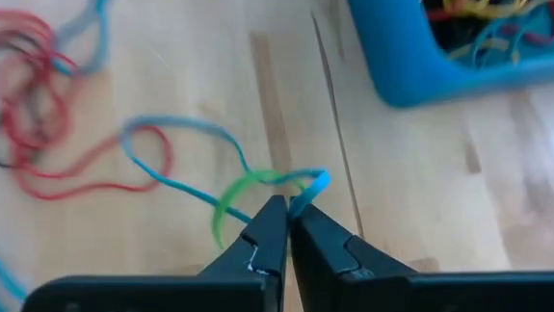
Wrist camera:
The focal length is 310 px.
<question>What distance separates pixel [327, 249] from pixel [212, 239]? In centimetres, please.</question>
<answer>Approx. 11.6 centimetres.</answer>
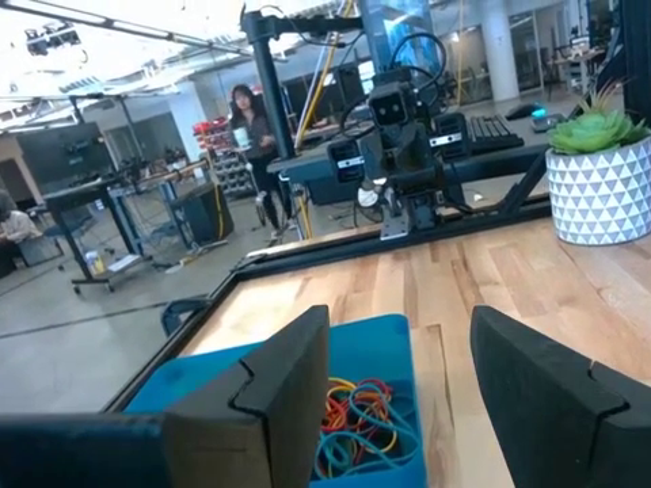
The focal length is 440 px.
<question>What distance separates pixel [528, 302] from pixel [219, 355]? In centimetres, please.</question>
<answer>Approx. 35.2 centimetres.</answer>
